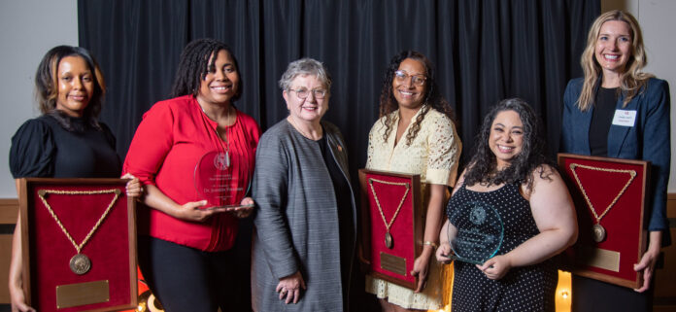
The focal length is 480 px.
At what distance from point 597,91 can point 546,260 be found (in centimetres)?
87

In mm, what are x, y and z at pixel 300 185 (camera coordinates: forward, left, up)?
(2053, 158, -123)

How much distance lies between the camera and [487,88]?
3.23 meters

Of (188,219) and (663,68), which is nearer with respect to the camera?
(188,219)

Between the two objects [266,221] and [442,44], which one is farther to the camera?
[442,44]

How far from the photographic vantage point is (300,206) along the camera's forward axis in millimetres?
2053

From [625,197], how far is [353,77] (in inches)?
70.1

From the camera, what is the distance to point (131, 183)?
197 cm

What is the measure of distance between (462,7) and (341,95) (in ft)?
3.25

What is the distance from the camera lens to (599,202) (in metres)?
2.05

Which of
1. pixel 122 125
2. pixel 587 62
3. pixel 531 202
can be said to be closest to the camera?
pixel 531 202

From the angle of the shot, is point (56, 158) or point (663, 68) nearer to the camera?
point (56, 158)

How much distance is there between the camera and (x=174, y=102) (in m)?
2.09

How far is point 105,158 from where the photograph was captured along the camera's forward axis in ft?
7.00

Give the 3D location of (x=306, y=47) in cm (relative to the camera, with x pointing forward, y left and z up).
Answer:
(321, 21, 72)

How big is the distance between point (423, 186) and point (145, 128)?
127 cm

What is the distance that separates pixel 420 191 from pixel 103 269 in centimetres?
134

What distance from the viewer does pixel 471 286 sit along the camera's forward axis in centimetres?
200

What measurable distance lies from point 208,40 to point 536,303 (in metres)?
1.79

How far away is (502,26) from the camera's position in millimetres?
3240

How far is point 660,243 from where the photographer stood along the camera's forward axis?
2051 millimetres

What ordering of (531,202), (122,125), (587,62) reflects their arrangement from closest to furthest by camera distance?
(531,202), (587,62), (122,125)

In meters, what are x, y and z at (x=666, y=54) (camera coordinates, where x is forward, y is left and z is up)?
(3.39, -2.30, 0.71)
